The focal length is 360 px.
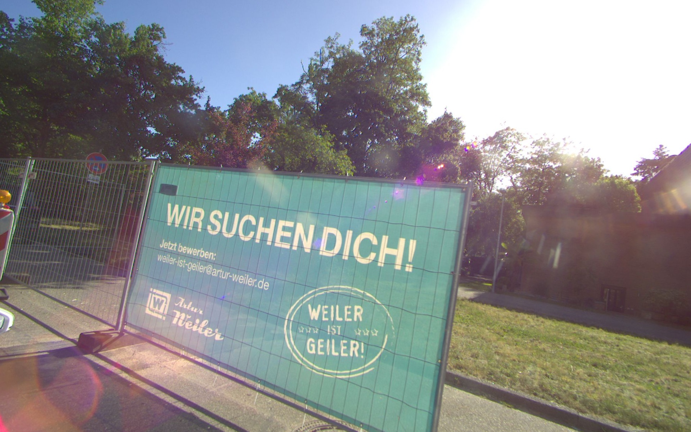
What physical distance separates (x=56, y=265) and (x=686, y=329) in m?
20.4

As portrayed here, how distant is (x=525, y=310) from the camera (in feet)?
39.9

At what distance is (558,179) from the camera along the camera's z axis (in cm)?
3999

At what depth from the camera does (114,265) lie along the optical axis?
9185 millimetres

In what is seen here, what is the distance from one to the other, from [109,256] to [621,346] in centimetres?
1309

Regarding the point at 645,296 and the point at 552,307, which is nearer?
the point at 552,307

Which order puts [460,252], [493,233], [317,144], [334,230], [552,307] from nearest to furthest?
1. [460,252]
2. [334,230]
3. [317,144]
4. [552,307]
5. [493,233]

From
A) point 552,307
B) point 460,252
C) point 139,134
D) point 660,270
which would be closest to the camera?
point 460,252

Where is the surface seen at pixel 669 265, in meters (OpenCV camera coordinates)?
(15.78, 1.88, 17.37)

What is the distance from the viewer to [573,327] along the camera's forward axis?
10.00 metres

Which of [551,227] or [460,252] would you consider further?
[551,227]

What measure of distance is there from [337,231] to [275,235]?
629mm

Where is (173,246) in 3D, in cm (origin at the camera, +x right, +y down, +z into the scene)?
(-181, 20, 371)

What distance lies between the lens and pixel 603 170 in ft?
135

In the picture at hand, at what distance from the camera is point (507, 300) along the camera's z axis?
1443cm

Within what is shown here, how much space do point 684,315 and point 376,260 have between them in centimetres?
2132

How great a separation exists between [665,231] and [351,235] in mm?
21587

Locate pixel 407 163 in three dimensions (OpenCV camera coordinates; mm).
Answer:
(3777, -3759, 22326)

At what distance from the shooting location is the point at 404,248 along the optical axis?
2.64m

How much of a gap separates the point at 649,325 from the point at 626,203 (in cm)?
2483

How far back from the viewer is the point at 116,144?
17.0m

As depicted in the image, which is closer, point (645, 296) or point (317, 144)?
point (317, 144)

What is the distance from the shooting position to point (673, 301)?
1476cm
